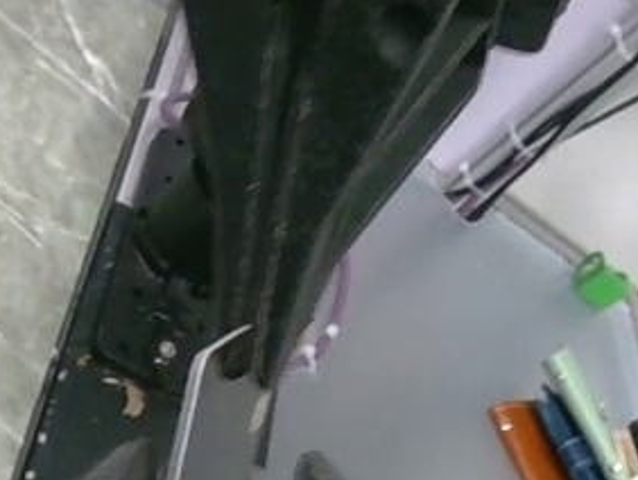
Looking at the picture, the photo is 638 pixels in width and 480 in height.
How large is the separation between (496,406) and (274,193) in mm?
525

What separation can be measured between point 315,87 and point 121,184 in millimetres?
422

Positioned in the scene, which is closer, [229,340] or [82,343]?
[229,340]

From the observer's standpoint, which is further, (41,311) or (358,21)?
(41,311)

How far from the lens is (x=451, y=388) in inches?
24.69

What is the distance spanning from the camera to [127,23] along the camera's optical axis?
2.129 ft

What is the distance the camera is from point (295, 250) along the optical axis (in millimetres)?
149

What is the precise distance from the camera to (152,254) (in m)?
0.49

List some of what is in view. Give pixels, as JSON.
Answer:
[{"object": "thin credit card", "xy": [193, 460]}]

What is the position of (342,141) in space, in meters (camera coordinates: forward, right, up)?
(0.136, 0.003, 0.014)

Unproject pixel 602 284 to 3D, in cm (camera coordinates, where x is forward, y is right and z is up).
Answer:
(86.3, 26.9, -4.4)

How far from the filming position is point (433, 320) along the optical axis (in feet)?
2.19

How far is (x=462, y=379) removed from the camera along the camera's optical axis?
646mm

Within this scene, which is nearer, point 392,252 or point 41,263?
point 41,263

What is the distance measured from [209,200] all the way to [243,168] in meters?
0.34

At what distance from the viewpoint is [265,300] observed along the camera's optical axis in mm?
155

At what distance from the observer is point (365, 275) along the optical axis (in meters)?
0.64

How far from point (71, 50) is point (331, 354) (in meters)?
0.26
